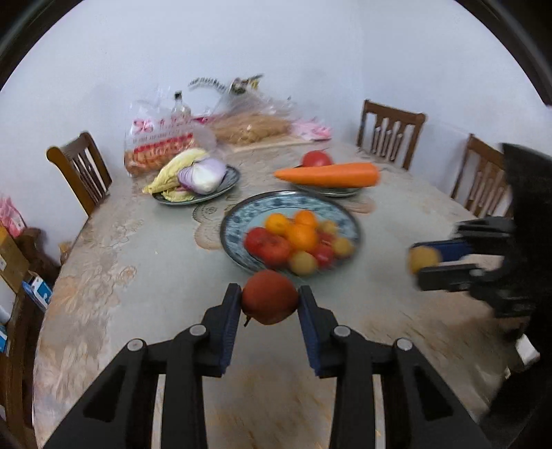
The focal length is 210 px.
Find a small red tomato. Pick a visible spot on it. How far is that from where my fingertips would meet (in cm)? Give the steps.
Where the fingertips would meet: at (266, 291), depth: about 13.1 cm
Small red tomato: at (255, 237), depth: about 21.9 cm
Ahead = object depth - fingertip depth = 21.9 - 13.1 = 8.8 cm
Right of the fingertips: about -1.2 cm
Down from the fingertips: about -3.3 cm
Total distance = sqrt(ahead^2 + right^2 + down^2) = sqrt(8.8^2 + (-1.2)^2 + (-3.3)^2) = 9.5 cm
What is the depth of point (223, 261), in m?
0.240
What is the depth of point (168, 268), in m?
0.230
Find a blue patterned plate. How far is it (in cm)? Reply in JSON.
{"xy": [248, 214], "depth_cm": 29.8}
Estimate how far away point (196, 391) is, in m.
0.049
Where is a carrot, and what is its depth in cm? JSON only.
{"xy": [357, 173], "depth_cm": 32.0}
